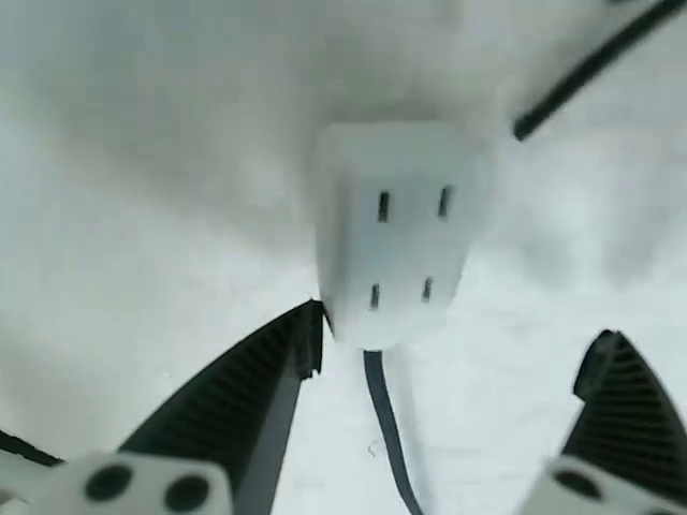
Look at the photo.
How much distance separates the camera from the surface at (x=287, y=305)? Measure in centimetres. It's roughly 14 centimetres from the lens.
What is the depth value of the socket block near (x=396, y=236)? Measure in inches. The camera is 4 inches from the socket block near (x=396, y=236).
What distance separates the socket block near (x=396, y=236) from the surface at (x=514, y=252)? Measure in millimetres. 36 millimetres or so.
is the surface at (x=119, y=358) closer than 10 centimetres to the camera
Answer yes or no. No
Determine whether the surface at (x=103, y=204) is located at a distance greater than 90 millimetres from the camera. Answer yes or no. Yes
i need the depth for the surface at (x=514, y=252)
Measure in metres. That's 0.12 metres.
